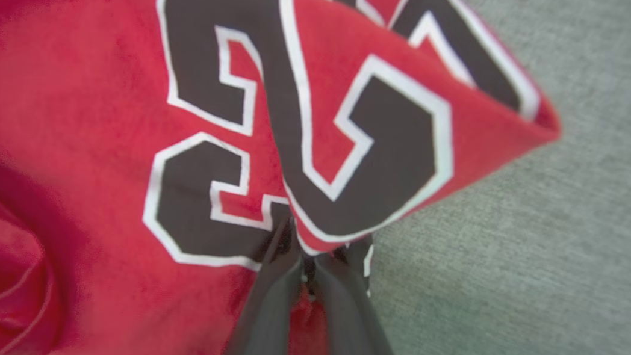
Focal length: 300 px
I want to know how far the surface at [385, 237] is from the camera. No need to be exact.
9 cm.
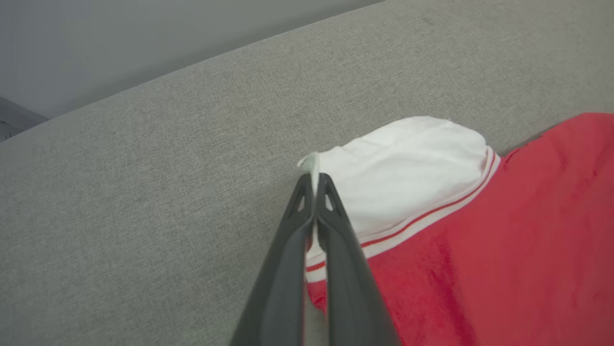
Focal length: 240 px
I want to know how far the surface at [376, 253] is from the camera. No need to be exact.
17 cm.
